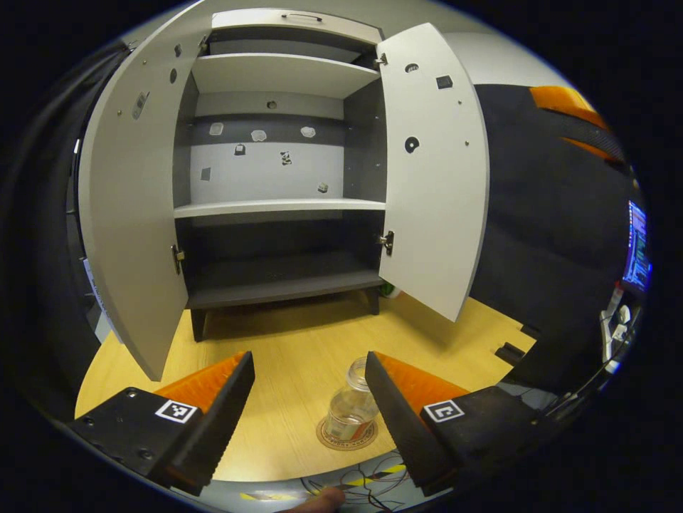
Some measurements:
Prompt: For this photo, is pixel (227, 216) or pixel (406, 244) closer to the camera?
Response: Of pixel (227, 216) and pixel (406, 244), the lower depth value goes to pixel (406, 244).

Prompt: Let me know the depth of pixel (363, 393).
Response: The estimated depth of pixel (363, 393) from the camera is 0.192 m.

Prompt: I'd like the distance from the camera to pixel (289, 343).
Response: The depth of pixel (289, 343) is 0.477 m.

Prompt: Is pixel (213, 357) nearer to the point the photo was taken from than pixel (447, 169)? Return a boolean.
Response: false

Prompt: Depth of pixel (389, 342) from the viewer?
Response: In camera coordinates, pixel (389, 342) has a depth of 0.507 m.

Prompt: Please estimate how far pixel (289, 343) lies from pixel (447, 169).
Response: As the crow flies, pixel (289, 343) to pixel (447, 169) is 0.517 m.

